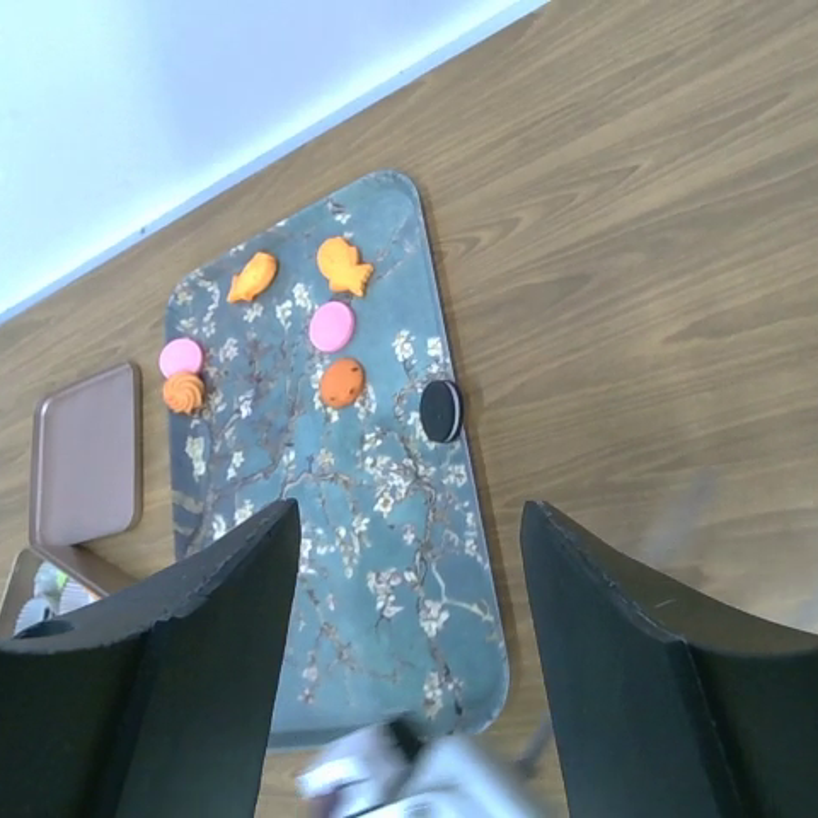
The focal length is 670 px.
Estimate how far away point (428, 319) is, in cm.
52.5
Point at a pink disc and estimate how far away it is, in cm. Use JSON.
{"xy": [331, 326], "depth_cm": 56.8}
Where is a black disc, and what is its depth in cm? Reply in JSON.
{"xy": [442, 409], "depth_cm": 47.8}
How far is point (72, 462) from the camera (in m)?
0.745
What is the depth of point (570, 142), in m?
0.495
